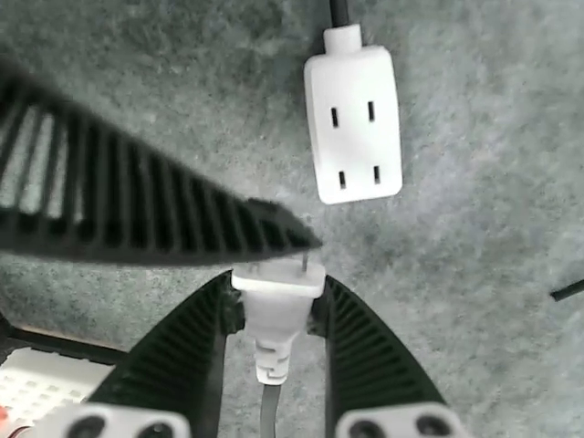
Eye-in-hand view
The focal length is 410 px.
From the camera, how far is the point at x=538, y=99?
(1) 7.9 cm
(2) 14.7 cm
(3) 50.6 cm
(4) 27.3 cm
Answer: (2)
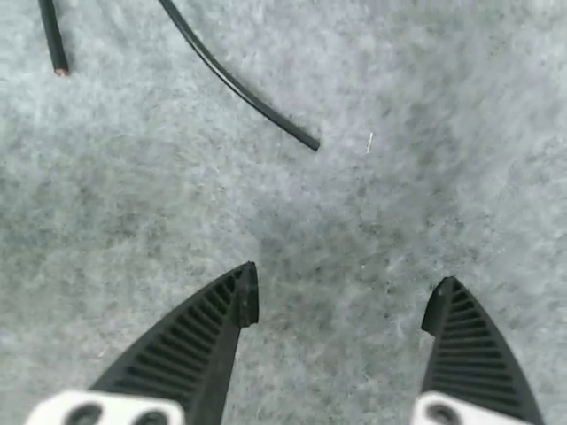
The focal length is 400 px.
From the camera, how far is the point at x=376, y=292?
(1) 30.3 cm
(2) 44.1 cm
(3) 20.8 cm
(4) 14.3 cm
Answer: (4)
